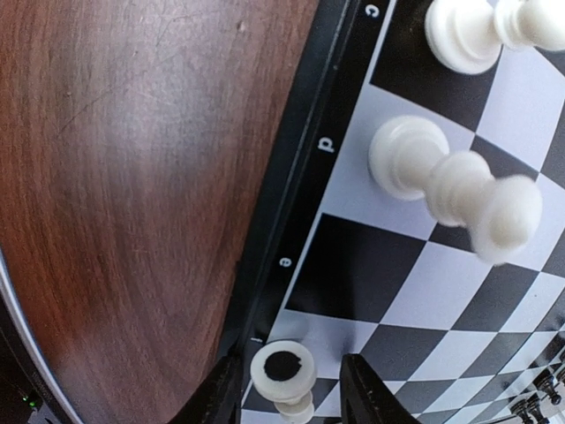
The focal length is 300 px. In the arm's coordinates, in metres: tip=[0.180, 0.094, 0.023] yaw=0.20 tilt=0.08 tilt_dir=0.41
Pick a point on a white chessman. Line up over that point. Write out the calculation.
White chessman: at (412, 165)
Where the gripper would land: (292, 370)
Offset right in the image: about 0.024 m
Offset up in the image: about 0.073 m
Image right, in the arm's axes = (cos(yaw), sin(yaw)) = (cos(0.20), sin(0.20)) = (0.980, 0.199)
Image up, in the arm's axes = (-sin(yaw), cos(yaw)) = (-0.199, 0.980)
Move = offset right * image right + offset up * image up = 0.024 * (0.980, 0.199) + 0.073 * (-0.199, 0.980) = (0.009, 0.076) m
Target = tip + move = (0.180, 0.094) + (0.009, 0.076) = (0.189, 0.170) m
Length of the move = sqrt(0.009^2 + 0.076^2) = 0.077 m
Already lined up (within 0.02 m)? 0.077 >= 0.02, so no
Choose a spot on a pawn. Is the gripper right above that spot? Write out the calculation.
Pawn: at (283, 367)
Where the gripper would land: (292, 370)
Offset right in the image: about -0.002 m
Offset up in the image: about 0.005 m
Image right, in the arm's axes = (cos(yaw), sin(yaw)) = (cos(0.20), sin(0.20)) = (0.980, 0.199)
Image up, in the arm's axes = (-sin(yaw), cos(yaw)) = (-0.199, 0.980)
Move = offset right * image right + offset up * image up = -0.002 * (0.980, 0.199) + 0.005 * (-0.199, 0.980) = (-0.003, 0.005) m
Target = tip + move = (0.180, 0.094) + (-0.003, 0.005) = (0.177, 0.099) m
Length of the move = sqrt((-0.003)^2 + 0.005^2) = 0.006 m
Lined up (within 0.02 m)? 0.006 < 0.02, so yes
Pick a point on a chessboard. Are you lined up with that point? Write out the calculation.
Chessboard: at (372, 280)
Where the gripper would land: (292, 370)
Offset right in the image: about 0.024 m
Offset up in the image: about 0.037 m
Image right, in the arm's axes = (cos(yaw), sin(yaw)) = (cos(0.20), sin(0.20)) = (0.980, 0.199)
Image up, in the arm's axes = (-sin(yaw), cos(yaw)) = (-0.199, 0.980)
Move = offset right * image right + offset up * image up = 0.024 * (0.980, 0.199) + 0.037 * (-0.199, 0.980) = (0.016, 0.041) m
Target = tip + move = (0.180, 0.094) + (0.016, 0.041) = (0.196, 0.135) m
Length of the move = sqrt(0.016^2 + 0.041^2) = 0.044 m
Lined up (within 0.02 m)? 0.044 >= 0.02, so no
